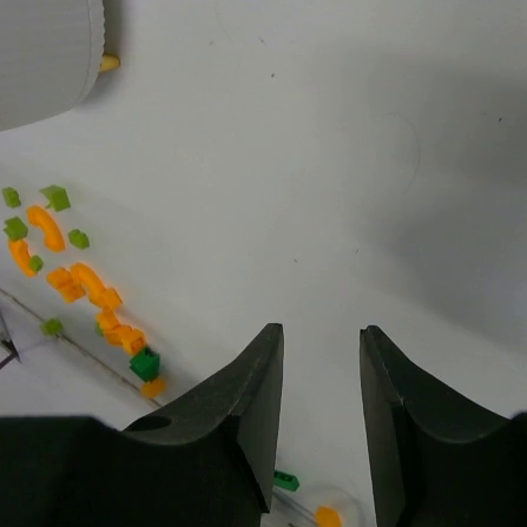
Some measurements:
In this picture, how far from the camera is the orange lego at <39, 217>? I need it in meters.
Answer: I'd say 0.388 m.
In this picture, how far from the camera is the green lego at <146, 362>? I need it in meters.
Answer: I'd say 0.393 m.
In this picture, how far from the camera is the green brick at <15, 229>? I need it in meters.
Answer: I'd say 0.424 m.
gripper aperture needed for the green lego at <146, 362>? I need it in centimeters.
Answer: The green lego at <146, 362>: about 2.6 cm.
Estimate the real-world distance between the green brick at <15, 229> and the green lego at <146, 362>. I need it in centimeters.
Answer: My estimate is 18.0 cm.
